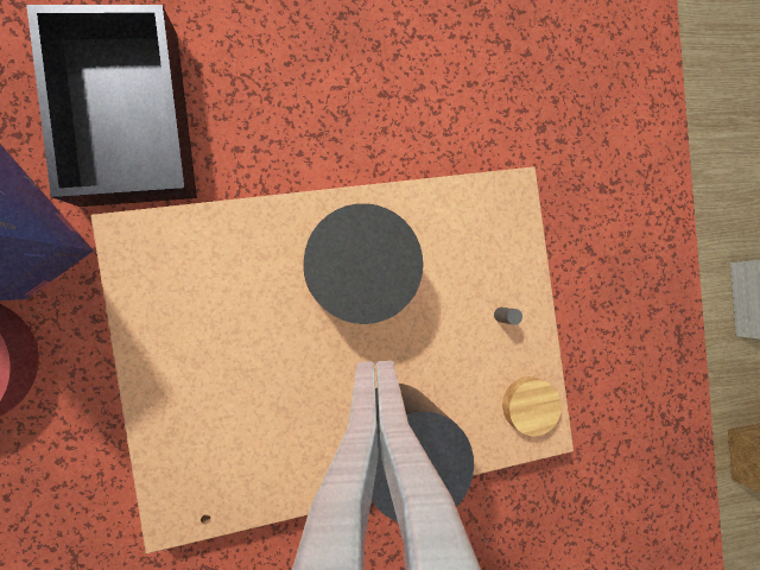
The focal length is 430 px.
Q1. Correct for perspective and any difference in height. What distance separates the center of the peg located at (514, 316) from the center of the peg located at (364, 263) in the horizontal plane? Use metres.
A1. 0.075

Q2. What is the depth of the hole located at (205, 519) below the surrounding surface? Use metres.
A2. 0.007

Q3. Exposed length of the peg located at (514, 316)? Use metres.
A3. 0.014

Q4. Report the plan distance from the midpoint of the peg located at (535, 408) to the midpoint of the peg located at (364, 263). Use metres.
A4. 0.109

